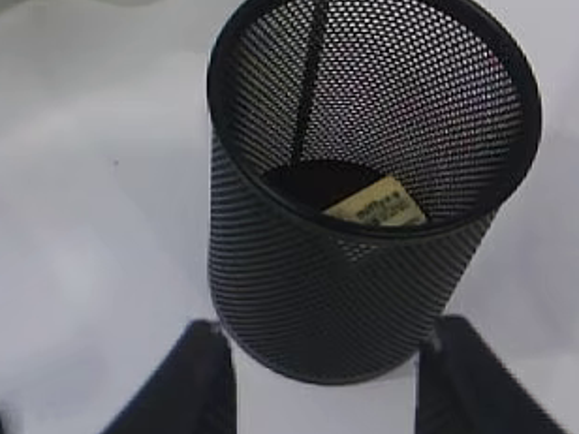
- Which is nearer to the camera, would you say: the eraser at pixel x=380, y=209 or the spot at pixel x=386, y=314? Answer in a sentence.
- The closer one is the spot at pixel x=386, y=314.
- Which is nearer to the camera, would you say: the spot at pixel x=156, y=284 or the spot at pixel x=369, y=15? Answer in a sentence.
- The closer one is the spot at pixel x=369, y=15.
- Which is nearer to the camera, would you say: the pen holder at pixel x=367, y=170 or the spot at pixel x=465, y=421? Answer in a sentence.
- The closer one is the spot at pixel x=465, y=421.
